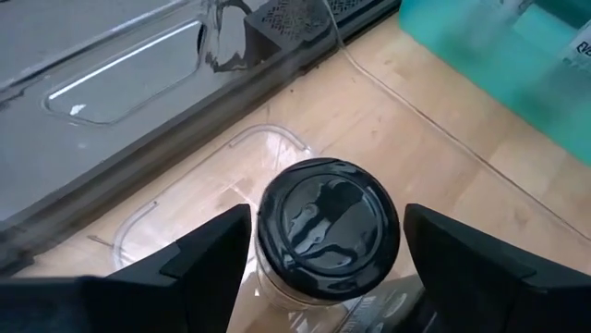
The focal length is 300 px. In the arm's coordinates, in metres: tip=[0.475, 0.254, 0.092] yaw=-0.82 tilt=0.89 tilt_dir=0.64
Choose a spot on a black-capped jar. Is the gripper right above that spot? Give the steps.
Black-capped jar: pixel (328, 227)
Where the gripper would land: (325, 221)
Error right in the picture ≈ -0.004 m
Error up in the picture ≈ -0.010 m
Picture right, in the arm's axes = (cos(yaw), sin(yaw)) = (cos(-0.82), sin(-0.82)) = (0.682, -0.731)
Picture up, in the arm's axes = (-sin(yaw), cos(yaw)) = (0.731, 0.682)
Move = error right * picture right + error up * picture up = -0.004 * (0.682, -0.731) + (-0.010) * (0.731, 0.682) = (-0.010, -0.004) m
Target = tip + move = (0.475, 0.254) + (-0.010, -0.004) = (0.465, 0.250) m
Distance to move = sqrt((-0.010)^2 + (-0.004)^2) = 0.011 m
Lined up (within 0.02 m)? 0.011 < 0.02, so yes
